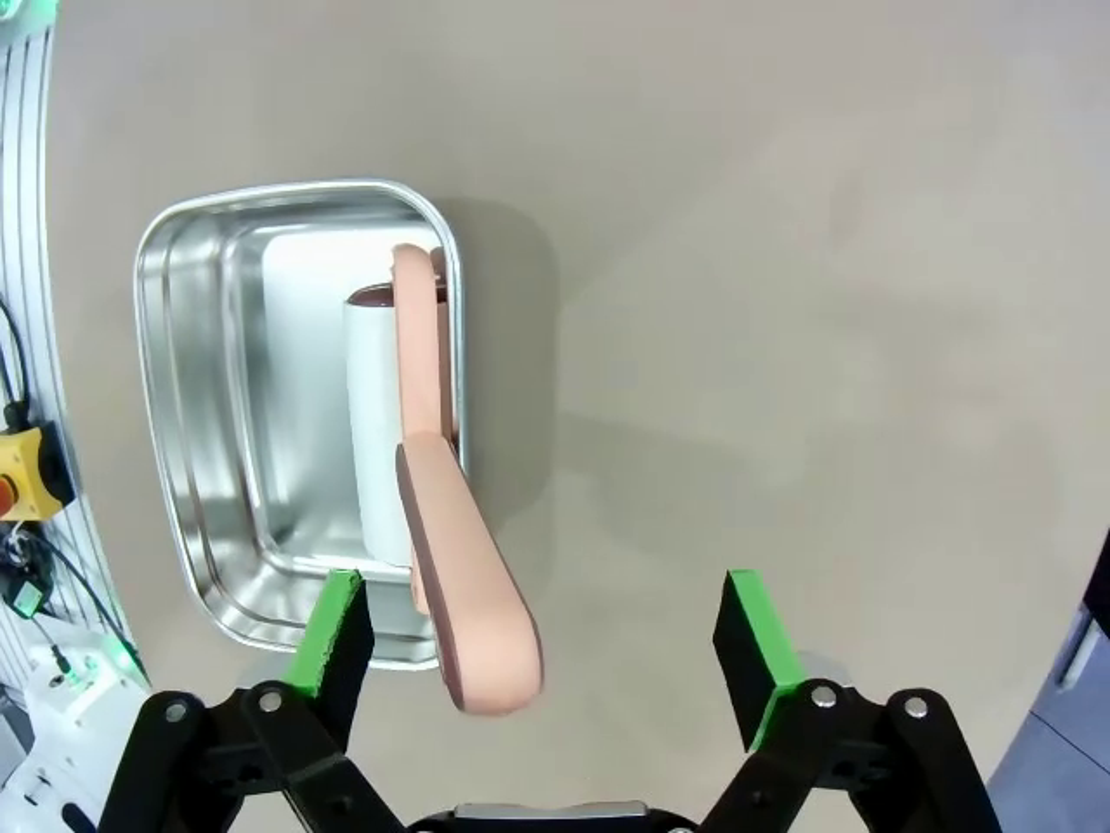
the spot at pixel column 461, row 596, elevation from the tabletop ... 0.147 m.
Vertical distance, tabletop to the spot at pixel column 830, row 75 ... 0.000 m.
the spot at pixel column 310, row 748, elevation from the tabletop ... 0.185 m.
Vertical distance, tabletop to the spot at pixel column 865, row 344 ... 0.000 m.
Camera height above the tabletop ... 0.245 m.
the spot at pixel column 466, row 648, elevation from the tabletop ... 0.157 m.
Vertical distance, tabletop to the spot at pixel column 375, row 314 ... 0.045 m.
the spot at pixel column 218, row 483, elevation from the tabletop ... 0.026 m.
